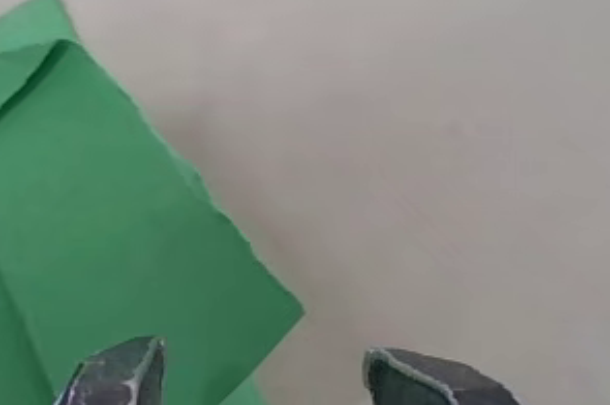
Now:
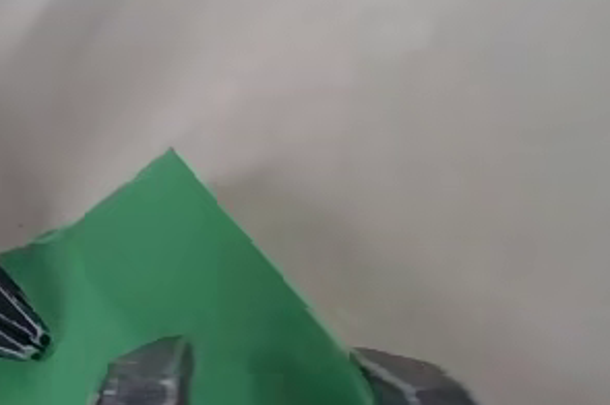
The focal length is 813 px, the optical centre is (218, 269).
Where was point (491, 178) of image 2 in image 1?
[301, 132]
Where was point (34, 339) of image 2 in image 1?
moved
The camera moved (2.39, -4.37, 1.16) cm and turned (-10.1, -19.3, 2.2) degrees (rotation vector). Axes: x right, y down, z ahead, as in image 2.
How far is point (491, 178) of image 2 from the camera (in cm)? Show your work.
Same point in image 1: (301, 132)
Lens distortion: small
Corrected for the turn = (301, 132) rotated by (10.1, 19.3, -2.2) degrees = (603, -55)
Disparity in y = -55 - 178 = -233 px
Pixels from centre = -55 - 269 = -324 px
Depth = (focal length * move down - pixels from centre * move ahead) / disparity = (813 * (-4.37) - (-324) * 1.16) / (-233) = (-3552.81 - (-375.84)) / (-233) = -3176.97 / (-233) = 13.6 cm
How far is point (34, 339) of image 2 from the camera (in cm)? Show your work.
Same point in image 1: it moved, so can't triangulate
Depth ≈ 16.8 cm
